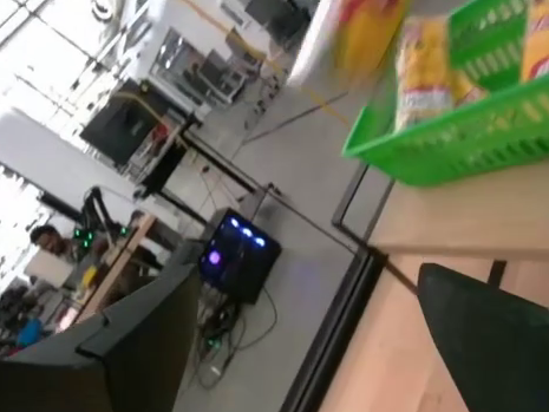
1. I want to know how far the spot at <37, 149> is from the camera. No need to be exact. Don't use digits.
Ten feet
2. How far off is the spot at <341, 113> from the spot at <24, 302>? No need to be exact. Don't use digits.
Nine feet
3. Find the distance between the spot at <341, 113> and the camera. No need to be exact. Don't use digits.
Eleven feet
4. If you measured from the camera, how much farther would the spot at <177, 116> be than the spot at <424, 198>? No need to be exact. Don't use digits.
Nine feet
5. Give the 3D distance separating the spot at <424, 198> and the spot at <163, 241>. No need to be exact. Don't use digits.
Eight feet
6. How far apart are the spot at <37, 149> and the spot at <10, 255> in real space, point to point? No need to be exact. Don't use digits.
Three feet
7. Is the spot at <10, 255> more distant from the camera than 5 feet?
Yep
8. Camera-to-spot at <24, 302> range? No need to be exact. Don't use digits.
Nine feet
